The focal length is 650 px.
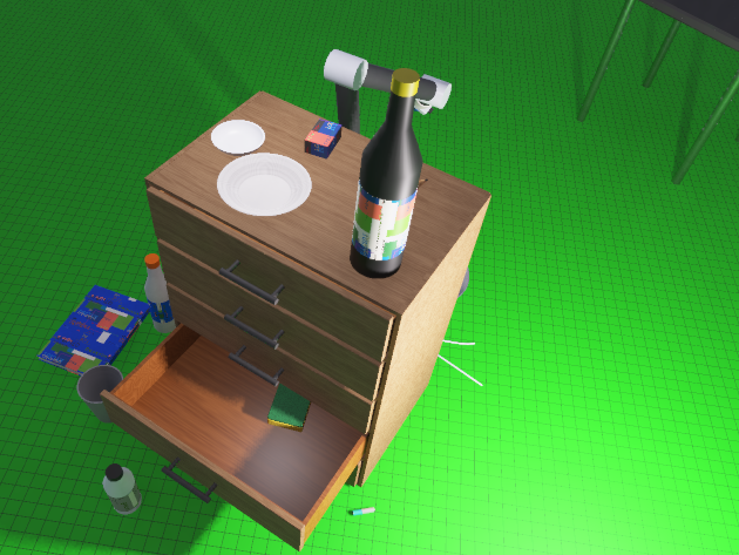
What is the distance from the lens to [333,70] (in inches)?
49.12

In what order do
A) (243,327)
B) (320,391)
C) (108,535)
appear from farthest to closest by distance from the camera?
(108,535)
(320,391)
(243,327)

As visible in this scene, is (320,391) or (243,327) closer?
(243,327)

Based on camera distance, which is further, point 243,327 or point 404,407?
point 404,407

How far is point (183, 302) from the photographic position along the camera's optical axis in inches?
47.04

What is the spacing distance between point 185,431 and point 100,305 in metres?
0.481

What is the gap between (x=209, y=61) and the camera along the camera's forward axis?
228.8cm

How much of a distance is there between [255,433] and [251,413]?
4.4 centimetres

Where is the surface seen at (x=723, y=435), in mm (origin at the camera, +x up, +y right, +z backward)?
(-359, 800, -1511)

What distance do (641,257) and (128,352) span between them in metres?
1.389

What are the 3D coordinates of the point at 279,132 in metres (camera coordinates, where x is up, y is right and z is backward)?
(0.251, -0.155, -1.124)

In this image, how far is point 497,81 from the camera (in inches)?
93.67

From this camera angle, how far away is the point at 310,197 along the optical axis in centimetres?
102.4

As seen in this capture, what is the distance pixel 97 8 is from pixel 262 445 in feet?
6.522

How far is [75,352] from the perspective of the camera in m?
1.447

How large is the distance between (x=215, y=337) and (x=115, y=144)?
1.015 meters

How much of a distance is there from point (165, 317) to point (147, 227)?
0.371 meters

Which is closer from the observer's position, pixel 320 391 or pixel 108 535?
pixel 320 391

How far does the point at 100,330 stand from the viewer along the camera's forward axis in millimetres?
1493

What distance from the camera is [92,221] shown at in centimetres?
173.7

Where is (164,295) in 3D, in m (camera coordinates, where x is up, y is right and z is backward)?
(-0.039, -0.456, -1.430)

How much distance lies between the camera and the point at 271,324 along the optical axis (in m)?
1.073

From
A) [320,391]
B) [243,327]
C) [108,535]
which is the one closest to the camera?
[243,327]
